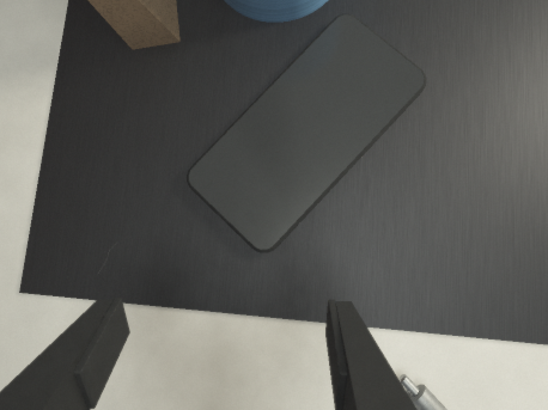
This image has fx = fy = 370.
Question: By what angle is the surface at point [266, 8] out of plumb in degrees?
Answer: 1

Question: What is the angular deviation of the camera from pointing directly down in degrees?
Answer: 8

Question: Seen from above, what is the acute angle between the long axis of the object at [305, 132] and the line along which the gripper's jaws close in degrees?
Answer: 47

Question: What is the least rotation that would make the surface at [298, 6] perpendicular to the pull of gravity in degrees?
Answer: 89

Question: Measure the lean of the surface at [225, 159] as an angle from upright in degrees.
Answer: 90

